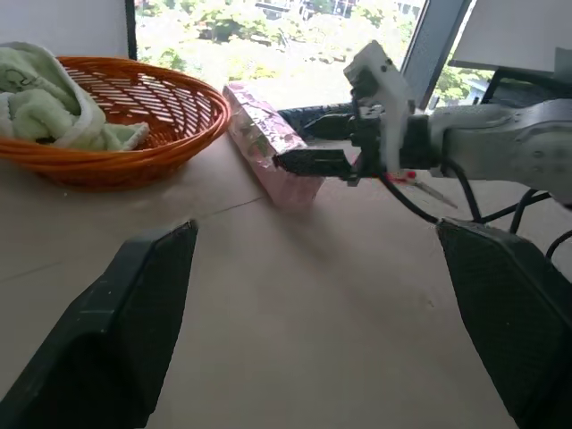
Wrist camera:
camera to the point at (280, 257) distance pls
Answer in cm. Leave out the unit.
33.7
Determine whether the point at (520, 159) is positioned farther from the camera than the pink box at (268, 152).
Nope
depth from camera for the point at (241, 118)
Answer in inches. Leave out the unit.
19.3
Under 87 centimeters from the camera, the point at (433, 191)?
Yep
